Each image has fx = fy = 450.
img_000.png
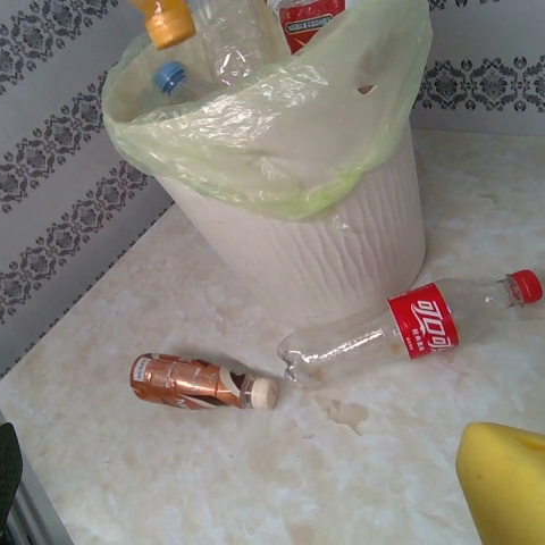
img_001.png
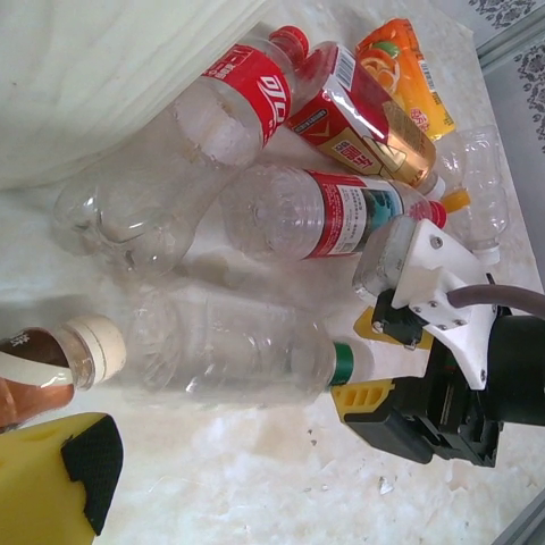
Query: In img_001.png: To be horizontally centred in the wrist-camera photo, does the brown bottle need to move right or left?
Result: Right
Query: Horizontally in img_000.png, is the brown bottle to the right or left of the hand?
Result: Left
